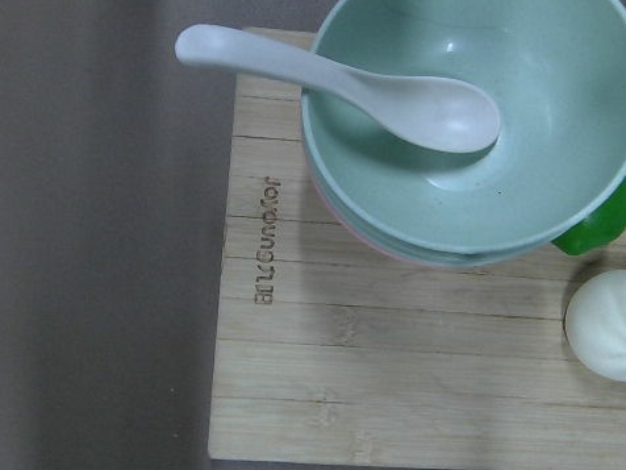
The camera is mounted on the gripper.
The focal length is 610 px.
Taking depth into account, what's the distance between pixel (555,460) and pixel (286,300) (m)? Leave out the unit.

0.177

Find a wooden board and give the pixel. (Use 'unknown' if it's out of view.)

(432,361)

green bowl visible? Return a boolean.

True

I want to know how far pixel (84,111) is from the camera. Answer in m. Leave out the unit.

0.351

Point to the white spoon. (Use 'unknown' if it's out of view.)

(339,79)

